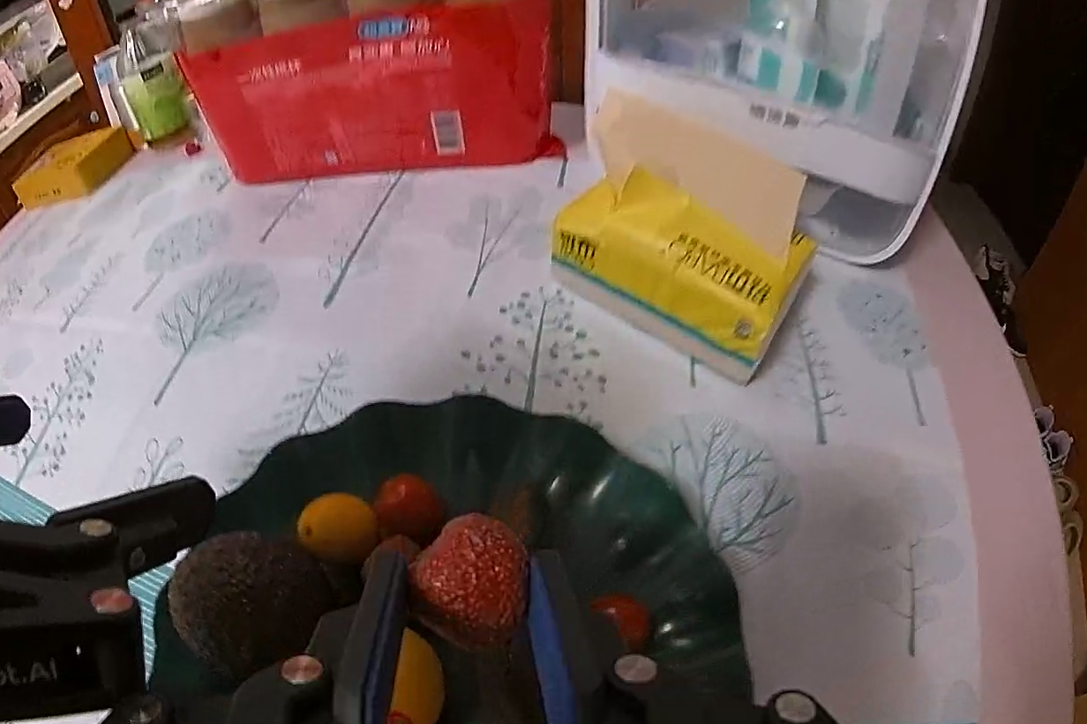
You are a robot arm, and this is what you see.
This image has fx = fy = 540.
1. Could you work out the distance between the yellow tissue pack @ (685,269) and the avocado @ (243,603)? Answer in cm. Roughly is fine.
24 cm
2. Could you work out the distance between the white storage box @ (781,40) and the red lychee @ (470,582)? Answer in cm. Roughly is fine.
35 cm
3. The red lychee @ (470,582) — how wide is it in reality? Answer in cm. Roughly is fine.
3 cm
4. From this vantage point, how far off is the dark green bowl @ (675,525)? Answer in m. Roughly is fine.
0.20 m
